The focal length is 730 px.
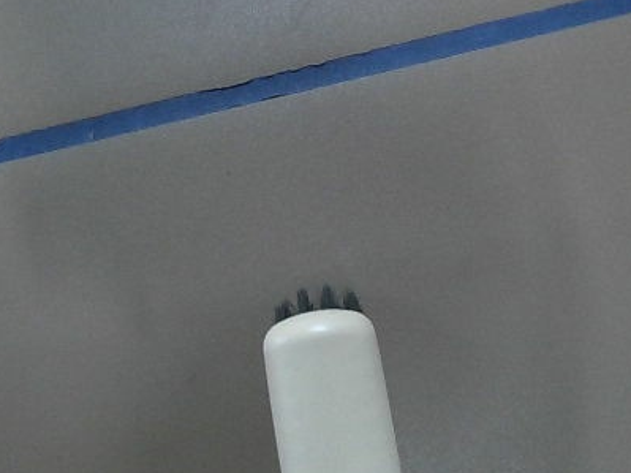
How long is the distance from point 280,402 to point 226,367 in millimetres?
54

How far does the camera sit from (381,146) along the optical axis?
0.987 ft

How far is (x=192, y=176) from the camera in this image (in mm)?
301

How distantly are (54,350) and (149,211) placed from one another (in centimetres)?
7.0

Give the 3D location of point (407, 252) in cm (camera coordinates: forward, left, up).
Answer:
(30.0, -3.7, -0.6)

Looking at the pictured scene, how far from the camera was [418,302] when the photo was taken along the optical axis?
29.9cm

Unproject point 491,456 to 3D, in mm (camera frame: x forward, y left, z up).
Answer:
(298, -71, -89)

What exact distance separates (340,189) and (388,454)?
0.108 m

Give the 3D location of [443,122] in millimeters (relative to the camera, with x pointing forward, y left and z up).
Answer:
(301, -52, 47)

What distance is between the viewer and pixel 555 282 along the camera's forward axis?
0.981 feet

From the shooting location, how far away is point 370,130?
0.988ft

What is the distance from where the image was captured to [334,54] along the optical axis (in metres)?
0.302

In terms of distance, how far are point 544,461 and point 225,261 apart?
0.501ft

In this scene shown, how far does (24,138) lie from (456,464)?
223 mm

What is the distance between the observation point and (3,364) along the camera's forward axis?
0.300 m

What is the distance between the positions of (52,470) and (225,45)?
0.190 m

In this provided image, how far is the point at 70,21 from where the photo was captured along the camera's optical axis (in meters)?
0.304

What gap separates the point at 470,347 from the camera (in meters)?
0.299
